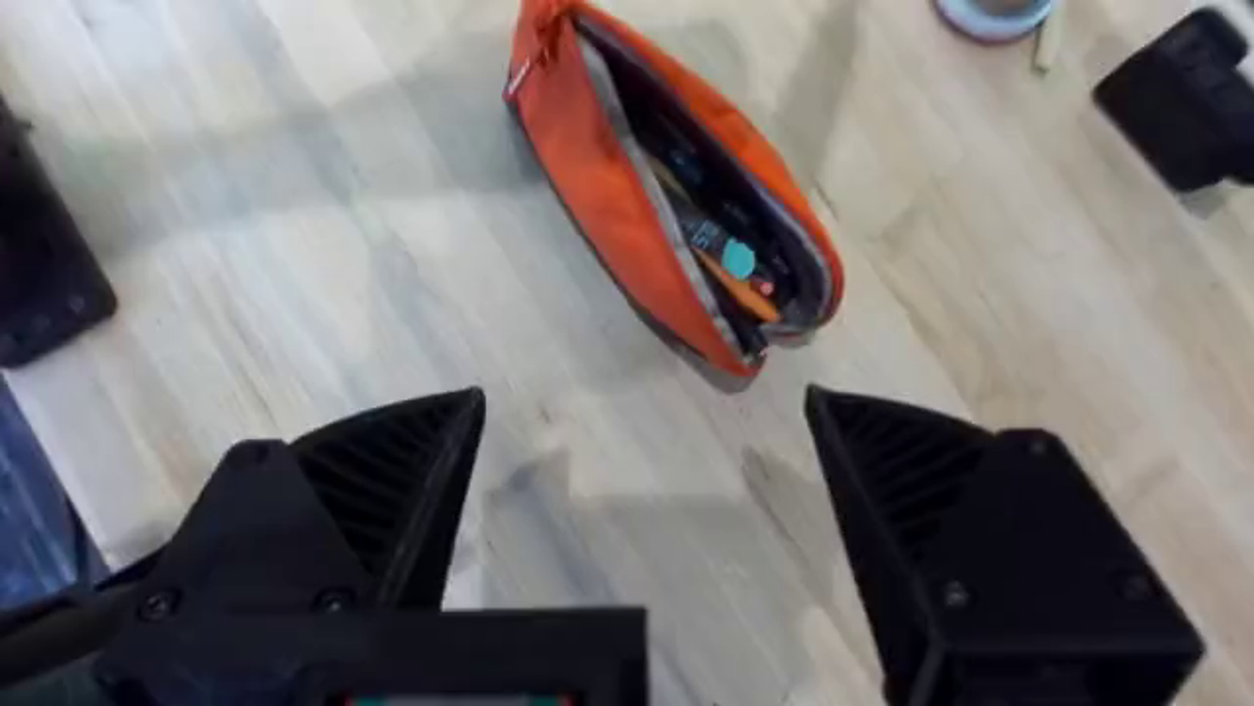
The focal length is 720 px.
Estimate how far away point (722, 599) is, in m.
0.400
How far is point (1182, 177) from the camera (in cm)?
43.4
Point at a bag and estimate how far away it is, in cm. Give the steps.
Pixel: (694, 185)
Edges: (581, 229), (739, 114)
Apparent span = √((739 − 581)² + (229 − 114)²) = 195 px
Physical span ≈ 9.9 cm
Depth = focal length × physical span / apparent span = 720 × 9.9 / 195 = 36.6 cm
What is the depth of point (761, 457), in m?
0.412
